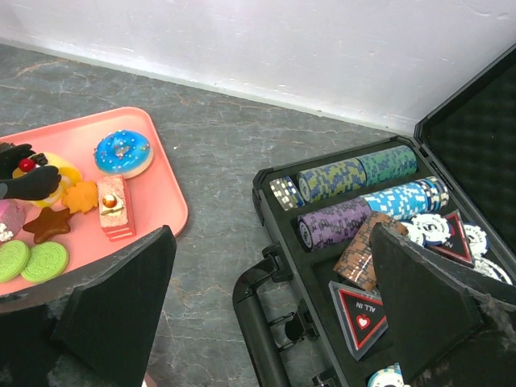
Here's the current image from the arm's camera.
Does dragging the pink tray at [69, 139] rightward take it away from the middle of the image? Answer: no
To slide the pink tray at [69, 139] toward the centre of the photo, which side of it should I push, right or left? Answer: left
